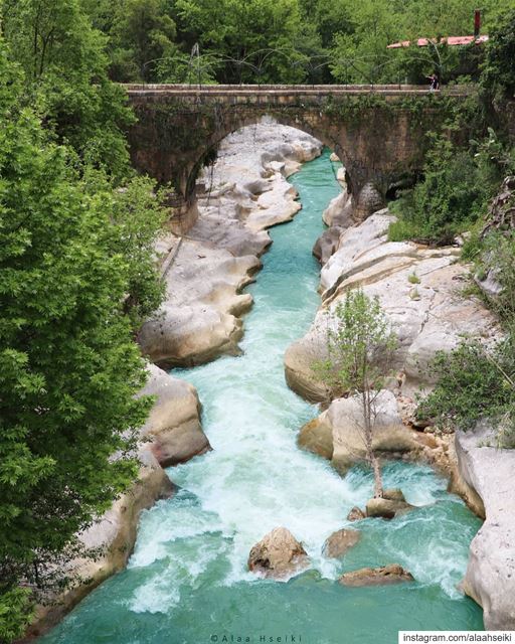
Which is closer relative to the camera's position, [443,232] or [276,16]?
[443,232]

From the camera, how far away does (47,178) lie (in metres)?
11.9

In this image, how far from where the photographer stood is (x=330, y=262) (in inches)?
1184

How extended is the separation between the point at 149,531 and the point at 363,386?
5.81 meters

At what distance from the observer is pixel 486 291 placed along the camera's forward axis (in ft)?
66.7

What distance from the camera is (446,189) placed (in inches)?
1101

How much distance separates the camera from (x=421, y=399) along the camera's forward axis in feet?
61.9

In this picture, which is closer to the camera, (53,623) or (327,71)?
(53,623)

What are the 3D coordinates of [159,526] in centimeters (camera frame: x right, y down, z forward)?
(-217, 454, 1683)

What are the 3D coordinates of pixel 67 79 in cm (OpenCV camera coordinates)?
(-689, -880, 2759)

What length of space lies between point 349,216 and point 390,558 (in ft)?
71.4

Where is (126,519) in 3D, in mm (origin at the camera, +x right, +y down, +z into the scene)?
(-2773, 4176, 16031)

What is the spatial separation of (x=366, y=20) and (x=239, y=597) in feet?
155

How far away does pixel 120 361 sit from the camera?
41.7ft

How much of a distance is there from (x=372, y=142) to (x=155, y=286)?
44.9 feet

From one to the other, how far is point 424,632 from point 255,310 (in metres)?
17.3

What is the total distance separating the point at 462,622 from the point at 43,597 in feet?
24.5

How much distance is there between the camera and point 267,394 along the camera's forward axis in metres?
22.6

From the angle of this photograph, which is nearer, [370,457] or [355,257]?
[370,457]

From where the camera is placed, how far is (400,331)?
21.2 metres

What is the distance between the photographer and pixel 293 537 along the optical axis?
15609 millimetres

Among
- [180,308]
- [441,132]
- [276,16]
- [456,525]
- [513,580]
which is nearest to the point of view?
[513,580]

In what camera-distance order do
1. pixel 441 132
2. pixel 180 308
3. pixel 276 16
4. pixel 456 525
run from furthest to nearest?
pixel 276 16, pixel 441 132, pixel 180 308, pixel 456 525
